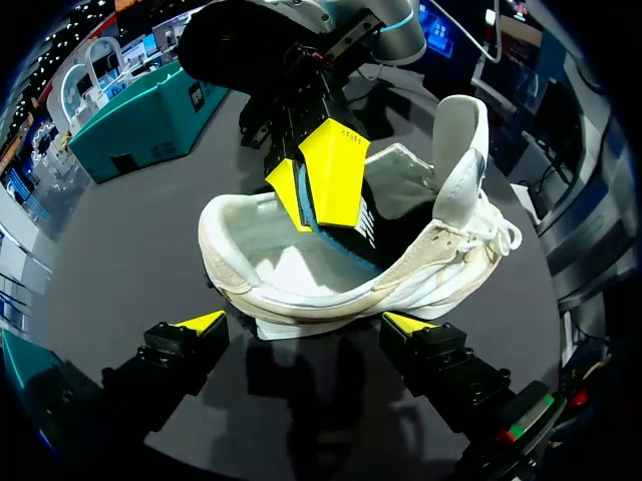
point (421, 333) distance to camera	7.2 centimeters
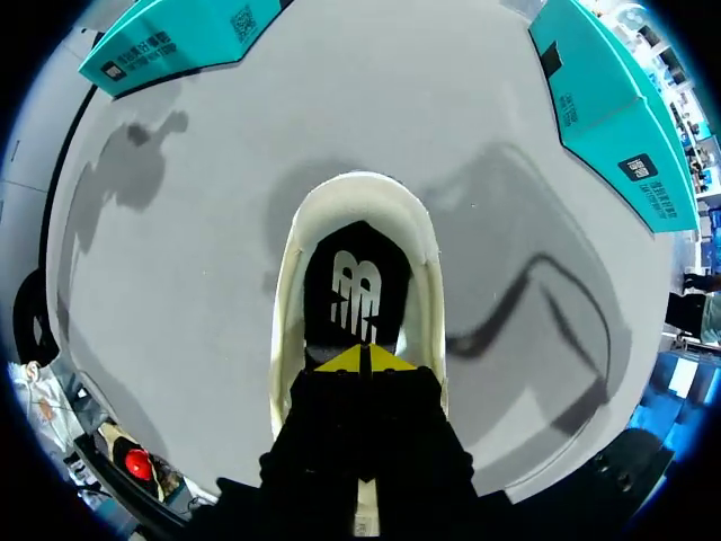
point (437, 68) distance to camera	18.7 centimeters
